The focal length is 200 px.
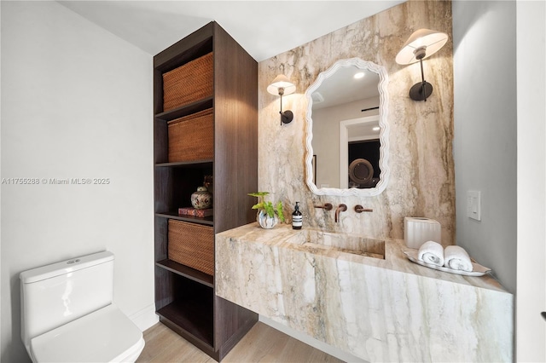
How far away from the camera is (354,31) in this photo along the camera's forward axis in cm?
139

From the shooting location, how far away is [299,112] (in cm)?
160

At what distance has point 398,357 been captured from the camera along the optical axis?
0.84 metres

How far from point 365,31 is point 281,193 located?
132cm

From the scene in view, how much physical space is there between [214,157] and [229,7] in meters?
0.97

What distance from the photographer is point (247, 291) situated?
1242mm

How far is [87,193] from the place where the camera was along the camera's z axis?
136 cm

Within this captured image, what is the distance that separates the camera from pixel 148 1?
1224 millimetres

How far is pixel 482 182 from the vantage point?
2.79 feet

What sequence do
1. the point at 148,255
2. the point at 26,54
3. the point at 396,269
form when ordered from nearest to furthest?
the point at 396,269
the point at 26,54
the point at 148,255

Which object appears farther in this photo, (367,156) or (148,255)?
(148,255)

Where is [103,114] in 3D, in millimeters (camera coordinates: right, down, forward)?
(-1243, -491, 1436)

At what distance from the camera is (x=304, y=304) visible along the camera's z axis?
1059 mm

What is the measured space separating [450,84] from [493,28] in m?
0.41

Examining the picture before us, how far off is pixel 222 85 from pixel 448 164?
1.54 m

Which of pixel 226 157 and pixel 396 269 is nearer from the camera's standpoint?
pixel 396 269

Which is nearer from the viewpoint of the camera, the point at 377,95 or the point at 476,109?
the point at 476,109

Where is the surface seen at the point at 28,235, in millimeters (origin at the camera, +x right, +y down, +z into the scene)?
(-1397, 310, 1118)

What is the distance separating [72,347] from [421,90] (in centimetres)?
235

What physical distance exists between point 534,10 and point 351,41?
3.11ft

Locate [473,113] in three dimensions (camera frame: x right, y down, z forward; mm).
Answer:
(945, -319, 920)

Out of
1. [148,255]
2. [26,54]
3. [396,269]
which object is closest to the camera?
[396,269]

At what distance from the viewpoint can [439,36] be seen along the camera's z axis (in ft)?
3.35
